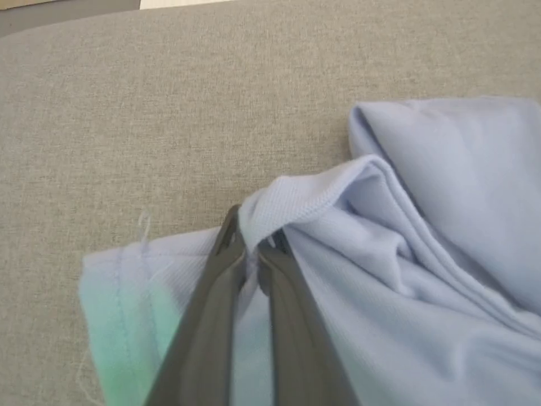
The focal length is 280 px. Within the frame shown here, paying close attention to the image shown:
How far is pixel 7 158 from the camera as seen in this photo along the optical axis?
0.593 ft

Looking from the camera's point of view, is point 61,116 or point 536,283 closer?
point 536,283

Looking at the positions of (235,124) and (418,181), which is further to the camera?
(235,124)

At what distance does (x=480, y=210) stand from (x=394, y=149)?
0.048 meters

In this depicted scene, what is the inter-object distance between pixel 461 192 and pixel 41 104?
282 mm

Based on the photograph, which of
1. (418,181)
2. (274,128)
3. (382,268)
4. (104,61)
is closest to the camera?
(382,268)

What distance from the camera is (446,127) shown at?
14.6 centimetres

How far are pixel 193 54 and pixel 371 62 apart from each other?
0.122 m

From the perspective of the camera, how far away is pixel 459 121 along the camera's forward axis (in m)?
0.149

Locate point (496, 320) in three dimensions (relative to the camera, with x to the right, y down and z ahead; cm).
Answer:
(9.9, 5.1, 12.8)

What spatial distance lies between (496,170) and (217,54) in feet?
0.586

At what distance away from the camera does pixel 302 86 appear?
6.94 inches

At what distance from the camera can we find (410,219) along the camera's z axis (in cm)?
13.4

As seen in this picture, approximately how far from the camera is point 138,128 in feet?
0.575

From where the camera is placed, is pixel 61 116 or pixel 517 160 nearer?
pixel 517 160

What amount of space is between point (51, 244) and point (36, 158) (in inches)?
2.62

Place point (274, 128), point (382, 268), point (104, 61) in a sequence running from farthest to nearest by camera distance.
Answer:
1. point (104, 61)
2. point (274, 128)
3. point (382, 268)

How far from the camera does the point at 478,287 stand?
0.128 meters

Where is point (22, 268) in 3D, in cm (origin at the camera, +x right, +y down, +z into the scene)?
(-16.1, 4.3, 16.0)

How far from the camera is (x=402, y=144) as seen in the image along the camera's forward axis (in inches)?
5.76

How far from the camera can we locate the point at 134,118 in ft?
0.583

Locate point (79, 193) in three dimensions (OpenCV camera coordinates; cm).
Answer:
(-12.6, -0.7, 16.8)
